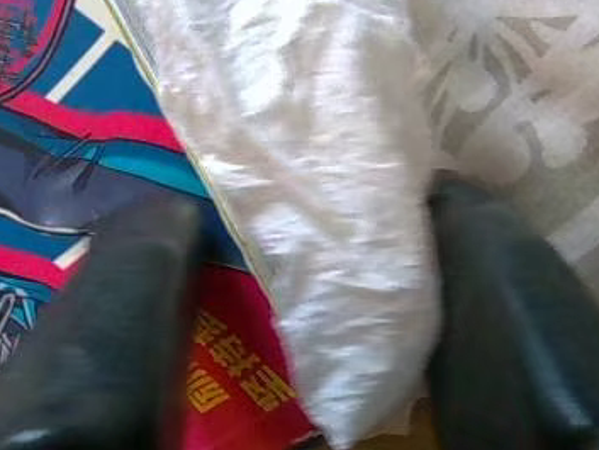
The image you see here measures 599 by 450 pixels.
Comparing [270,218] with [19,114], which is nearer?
[270,218]

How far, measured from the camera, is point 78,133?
116 mm

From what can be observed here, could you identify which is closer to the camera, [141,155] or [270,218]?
[270,218]

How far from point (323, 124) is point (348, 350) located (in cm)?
2.7

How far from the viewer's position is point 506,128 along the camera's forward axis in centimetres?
9.2

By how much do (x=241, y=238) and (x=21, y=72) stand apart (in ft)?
0.196

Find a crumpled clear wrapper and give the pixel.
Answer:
(294, 111)

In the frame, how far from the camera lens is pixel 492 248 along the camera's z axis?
78 millimetres

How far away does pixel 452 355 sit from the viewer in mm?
78

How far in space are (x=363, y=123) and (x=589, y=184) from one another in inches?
1.21

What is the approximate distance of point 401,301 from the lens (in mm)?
78

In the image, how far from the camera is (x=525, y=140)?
0.091m

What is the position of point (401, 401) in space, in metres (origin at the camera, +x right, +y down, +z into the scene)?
(0.012, 0.022, 0.083)

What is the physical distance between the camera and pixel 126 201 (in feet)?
0.359

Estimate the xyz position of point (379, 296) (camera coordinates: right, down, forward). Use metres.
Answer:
(0.009, 0.008, 0.078)

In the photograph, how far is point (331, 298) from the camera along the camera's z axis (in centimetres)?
8.1

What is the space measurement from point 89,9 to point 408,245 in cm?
7.3

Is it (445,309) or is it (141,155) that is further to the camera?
(141,155)
